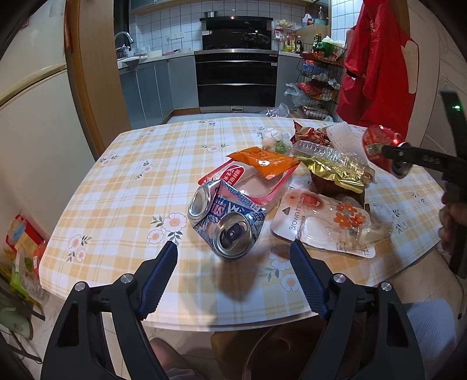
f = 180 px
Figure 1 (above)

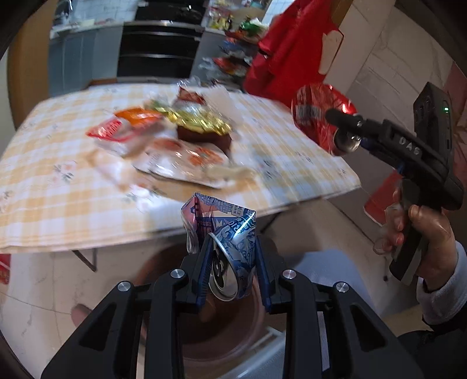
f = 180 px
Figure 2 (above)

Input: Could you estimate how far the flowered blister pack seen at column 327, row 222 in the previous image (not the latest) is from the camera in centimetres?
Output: 23.7 cm
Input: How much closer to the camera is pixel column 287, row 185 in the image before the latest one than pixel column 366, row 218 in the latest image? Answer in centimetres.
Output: 79.1 cm
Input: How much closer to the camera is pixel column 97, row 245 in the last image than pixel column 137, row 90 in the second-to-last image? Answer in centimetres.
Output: 92.2 cm
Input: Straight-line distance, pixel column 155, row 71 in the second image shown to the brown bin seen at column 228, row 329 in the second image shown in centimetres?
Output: 230.6 cm
